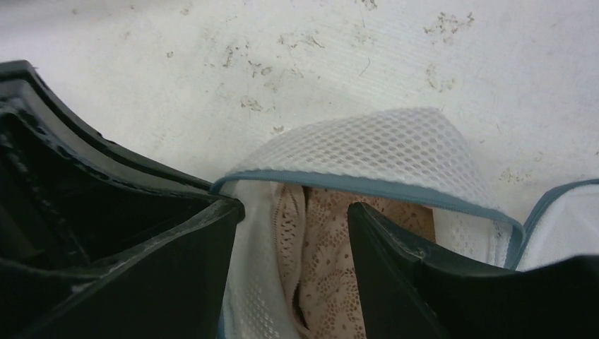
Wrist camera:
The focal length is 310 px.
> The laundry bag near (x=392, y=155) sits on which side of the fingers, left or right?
Going by the photo, right.
